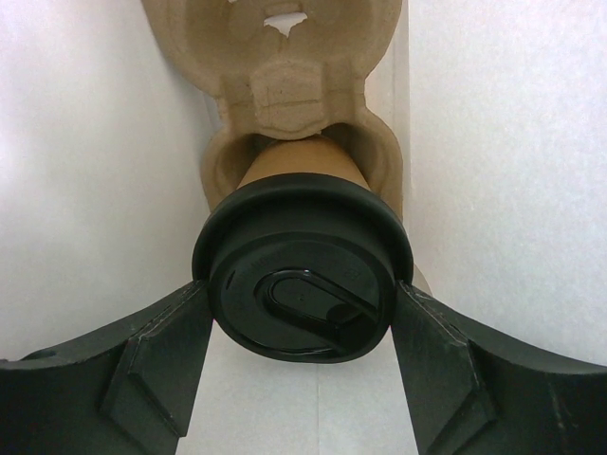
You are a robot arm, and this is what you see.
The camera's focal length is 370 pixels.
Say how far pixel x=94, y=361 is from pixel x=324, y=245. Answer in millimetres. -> 77 millimetres
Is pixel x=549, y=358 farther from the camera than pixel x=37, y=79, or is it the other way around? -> Pixel x=37, y=79
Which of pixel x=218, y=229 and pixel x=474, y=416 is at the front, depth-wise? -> Pixel x=474, y=416
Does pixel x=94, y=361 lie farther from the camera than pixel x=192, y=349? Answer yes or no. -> No
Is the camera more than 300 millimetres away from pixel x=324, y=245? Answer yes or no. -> No
